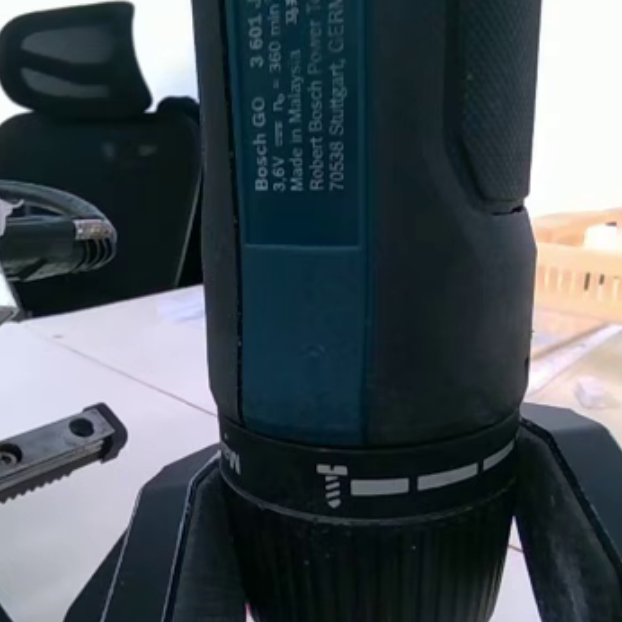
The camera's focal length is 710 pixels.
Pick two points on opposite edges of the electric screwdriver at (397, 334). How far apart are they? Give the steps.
Physical size ≈ 3.5 cm
Edges: (209, 334), (529, 334)
Size in the image = 529 − 209 = 320 px
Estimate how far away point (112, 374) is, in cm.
51.5
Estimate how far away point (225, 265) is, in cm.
7.2
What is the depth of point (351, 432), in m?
0.071
